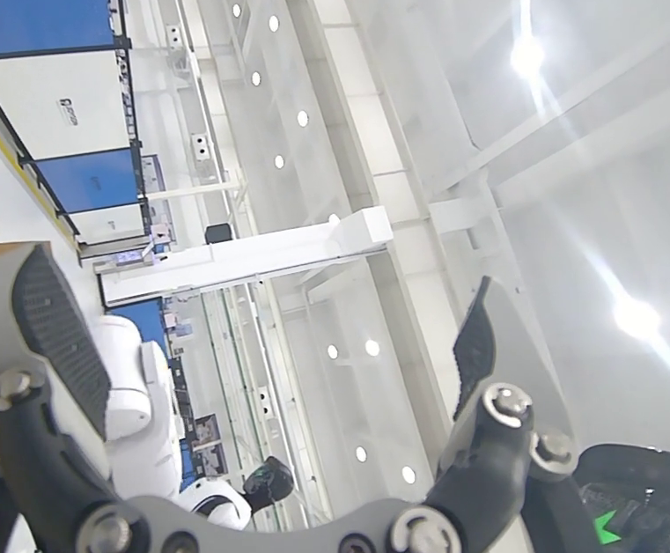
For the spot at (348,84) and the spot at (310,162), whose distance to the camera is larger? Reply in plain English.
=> The spot at (310,162) is deeper.
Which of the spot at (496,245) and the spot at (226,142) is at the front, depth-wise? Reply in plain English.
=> The spot at (496,245) is closest.
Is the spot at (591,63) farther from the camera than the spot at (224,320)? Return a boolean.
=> false
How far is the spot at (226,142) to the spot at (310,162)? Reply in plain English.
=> Roughly 1.98 m in a straight line.
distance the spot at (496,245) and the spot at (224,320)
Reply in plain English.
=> That's roughly 4.77 m.
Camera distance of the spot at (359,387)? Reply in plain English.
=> That's 6.59 m.
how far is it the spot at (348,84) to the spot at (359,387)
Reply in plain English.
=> They're about 4.36 m apart.
